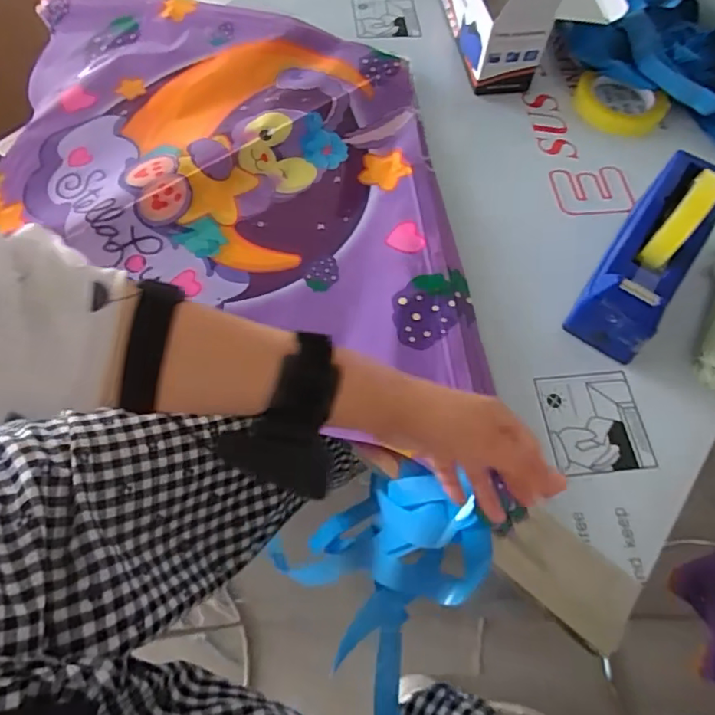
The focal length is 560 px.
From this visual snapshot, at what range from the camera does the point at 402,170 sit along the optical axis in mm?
630

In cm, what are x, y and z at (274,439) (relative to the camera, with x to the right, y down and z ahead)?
(-5.0, 4.7, 35.0)

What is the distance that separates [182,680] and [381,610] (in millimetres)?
168

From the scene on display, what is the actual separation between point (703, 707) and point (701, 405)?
0.468 m

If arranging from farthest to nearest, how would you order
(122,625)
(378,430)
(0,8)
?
1. (0,8)
2. (122,625)
3. (378,430)

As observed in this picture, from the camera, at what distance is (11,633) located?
0.354 metres

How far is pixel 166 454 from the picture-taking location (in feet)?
1.634

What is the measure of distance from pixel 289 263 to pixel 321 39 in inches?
13.11

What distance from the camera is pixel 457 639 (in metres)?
0.875

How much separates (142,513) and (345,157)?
43.7 centimetres

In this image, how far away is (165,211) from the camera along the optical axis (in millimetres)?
597

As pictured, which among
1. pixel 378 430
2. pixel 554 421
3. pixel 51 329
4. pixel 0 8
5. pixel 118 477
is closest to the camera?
pixel 51 329

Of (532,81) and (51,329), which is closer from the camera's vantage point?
(51,329)

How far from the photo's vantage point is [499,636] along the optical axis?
0.935 metres

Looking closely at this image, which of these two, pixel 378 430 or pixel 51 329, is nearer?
pixel 51 329

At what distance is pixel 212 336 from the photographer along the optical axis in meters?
0.329

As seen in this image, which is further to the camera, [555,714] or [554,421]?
[555,714]

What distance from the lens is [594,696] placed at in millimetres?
862

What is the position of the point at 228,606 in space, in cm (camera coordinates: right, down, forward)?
(-18.6, 35.4, 86.9)

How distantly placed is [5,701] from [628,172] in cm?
73.6

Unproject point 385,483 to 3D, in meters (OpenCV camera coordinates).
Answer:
(0.026, 0.109, 0.520)

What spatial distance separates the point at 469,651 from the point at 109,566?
24.15 inches

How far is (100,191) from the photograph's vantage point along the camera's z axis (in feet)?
1.967
